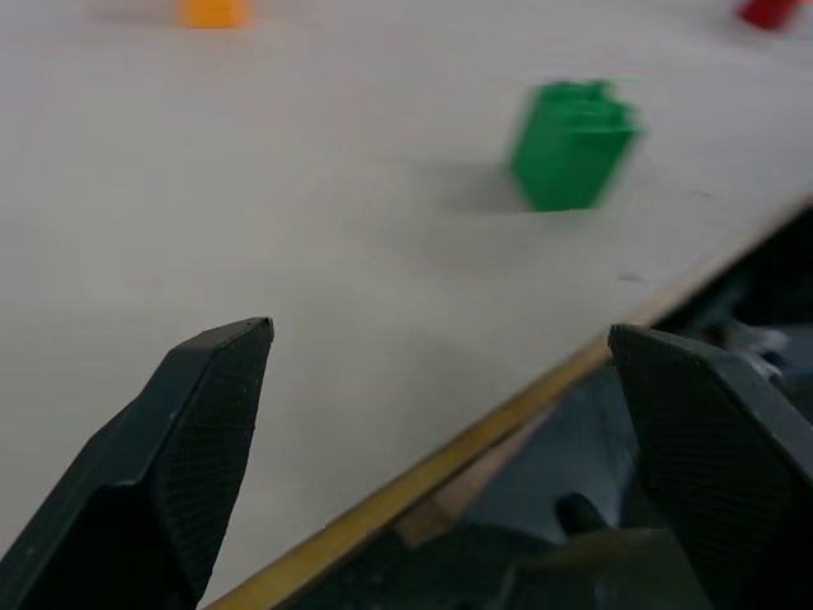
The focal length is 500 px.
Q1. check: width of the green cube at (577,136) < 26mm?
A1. no

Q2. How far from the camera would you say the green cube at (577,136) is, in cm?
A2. 17.6

